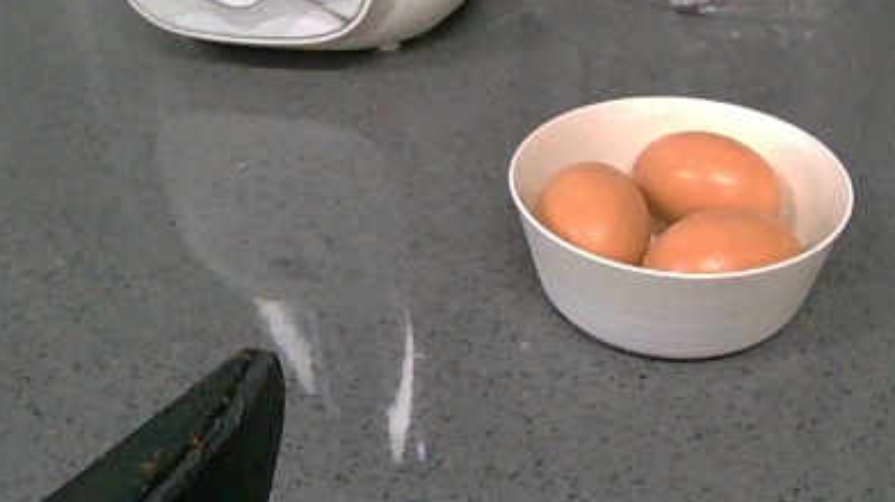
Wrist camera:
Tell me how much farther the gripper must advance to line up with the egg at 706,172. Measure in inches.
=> approximately 8.3 inches
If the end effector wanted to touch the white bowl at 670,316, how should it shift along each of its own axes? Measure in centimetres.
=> right 2.5 centimetres / down 11.0 centimetres / forward 14.6 centimetres
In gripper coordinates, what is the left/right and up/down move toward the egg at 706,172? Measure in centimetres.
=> right 4.4 centimetres / down 9.7 centimetres
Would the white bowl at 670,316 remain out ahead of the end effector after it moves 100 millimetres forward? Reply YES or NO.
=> YES
